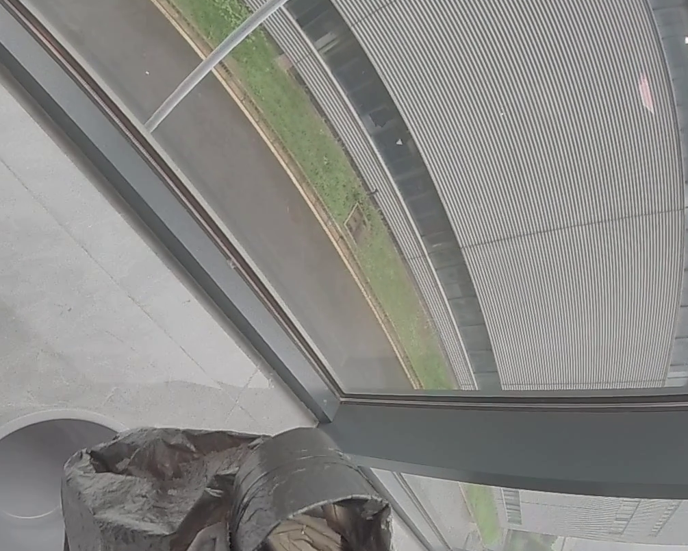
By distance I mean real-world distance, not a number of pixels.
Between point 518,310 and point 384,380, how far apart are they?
34.7cm

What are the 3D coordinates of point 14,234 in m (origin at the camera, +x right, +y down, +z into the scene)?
(-0.466, -0.086, 0.378)

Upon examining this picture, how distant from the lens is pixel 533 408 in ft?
2.186

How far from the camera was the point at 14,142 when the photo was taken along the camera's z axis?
0.396 metres

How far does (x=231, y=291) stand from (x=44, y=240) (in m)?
0.346

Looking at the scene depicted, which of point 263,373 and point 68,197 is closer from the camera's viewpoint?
point 68,197

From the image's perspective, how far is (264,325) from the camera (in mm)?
715

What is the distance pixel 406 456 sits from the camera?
0.697m

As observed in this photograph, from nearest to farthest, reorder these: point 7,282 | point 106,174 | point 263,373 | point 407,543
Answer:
point 7,282 < point 106,174 < point 263,373 < point 407,543

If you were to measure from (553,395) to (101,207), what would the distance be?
899 millimetres

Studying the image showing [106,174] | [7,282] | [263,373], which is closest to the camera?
[7,282]

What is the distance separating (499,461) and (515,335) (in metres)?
0.232

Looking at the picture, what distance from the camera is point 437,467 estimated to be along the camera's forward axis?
0.656m

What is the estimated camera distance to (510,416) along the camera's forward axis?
0.674 meters

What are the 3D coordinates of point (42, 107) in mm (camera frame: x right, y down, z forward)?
(-470, -314, 440)

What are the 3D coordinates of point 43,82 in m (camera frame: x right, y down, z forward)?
(-0.448, -0.347, 0.418)

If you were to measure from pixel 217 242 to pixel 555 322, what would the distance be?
1.979ft

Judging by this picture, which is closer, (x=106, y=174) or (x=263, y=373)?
(x=106, y=174)

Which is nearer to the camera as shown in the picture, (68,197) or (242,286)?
(68,197)

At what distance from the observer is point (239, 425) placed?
2.173 ft

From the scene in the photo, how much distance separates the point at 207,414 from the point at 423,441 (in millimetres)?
449

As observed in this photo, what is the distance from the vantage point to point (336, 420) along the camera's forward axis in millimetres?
847

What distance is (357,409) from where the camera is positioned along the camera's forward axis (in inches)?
33.32
